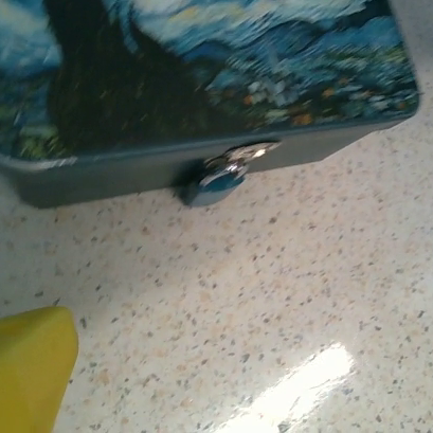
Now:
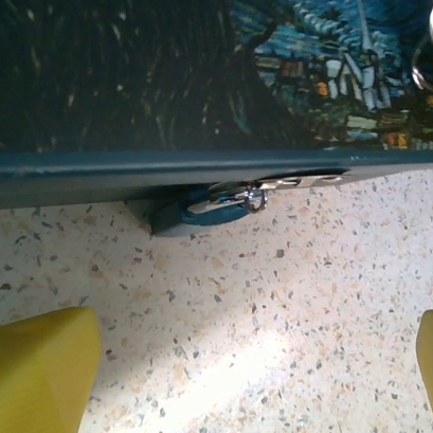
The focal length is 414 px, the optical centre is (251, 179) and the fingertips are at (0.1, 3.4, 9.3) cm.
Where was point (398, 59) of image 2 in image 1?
[301, 72]
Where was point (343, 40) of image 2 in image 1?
[259, 71]
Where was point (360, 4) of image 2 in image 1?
[269, 48]
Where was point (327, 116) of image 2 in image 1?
[253, 113]
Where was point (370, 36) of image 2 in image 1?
[278, 64]
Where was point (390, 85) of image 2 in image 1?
[296, 88]
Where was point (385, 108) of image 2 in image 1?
[294, 102]
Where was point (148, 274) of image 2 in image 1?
[179, 234]
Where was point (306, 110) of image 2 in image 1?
[240, 112]
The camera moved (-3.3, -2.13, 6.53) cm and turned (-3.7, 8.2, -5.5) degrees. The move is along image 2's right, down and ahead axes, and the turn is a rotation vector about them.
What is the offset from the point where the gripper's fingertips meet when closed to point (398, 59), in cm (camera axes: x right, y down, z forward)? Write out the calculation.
In image 1: (301, 72)
Lens distortion: small
Corrected for the turn = (301, 72) rotated by (3.7, -8.2, 5.5) degrees = (253, 47)
Shift in x = 253 - 398 = -145 px
Pixels from centre = 253 - 251 = 2 px
Depth = (focal length * move right - pixels from centre * move ahead) / shift = (414 * (-3.3) - 2 * 6.53) / (-145) = (-1366.2 - 13.06) / (-145) = -1379.26 / (-145) = 9.5 cm
Right of the camera = (x - centre x) * depth / focal length = (398 - 251) * 9.5 / 414 = 3.4 cm
Down from the camera = (y - centre y) * depth / focal length = (59 - 179) * 9.5 / 414 = -2.8 cm
Offset = (right, down, depth) - fingertips = (3.4, -2.8, 9.5) - (0.1, 3.4, 9.3) = (3.3, -6.2, 0.2) cm
Would closing now pinch that exact spot? no
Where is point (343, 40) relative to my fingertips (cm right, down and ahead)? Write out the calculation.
In image 1: (259, 71)
Lens distortion: small
Corrected for the turn = (259, 71) rotated by (3.7, -8.2, 5.5) degrees = (211, 40)
Shift in x = 211 - 343 = -132 px
Pixels from centre = 211 - 251 = -40 px
Depth = (focal length * move right - pixels from centre * move ahead) / shift = (414 * (-3.3) - (-40) * 6.53) / (-132) = (-1366.2 - (-261.2)) / (-132) = -1105 / (-132) = 8.4 cm
Right of the camera = (x - centre x) * depth / focal length = (343 - 251) * 8.4 / 414 = 1.9 cm
Down from the camera = (y - centre y) * depth / focal length = (40 - 179) * 8.4 / 414 = -2.8 cm
Offset = (right, down, depth) - fingertips = (1.9, -2.8, 8.4) - (0.1, 3.4, 9.3) = (1.8, -6.2, -0.9) cm
Would closing now pinch that exact spot? no
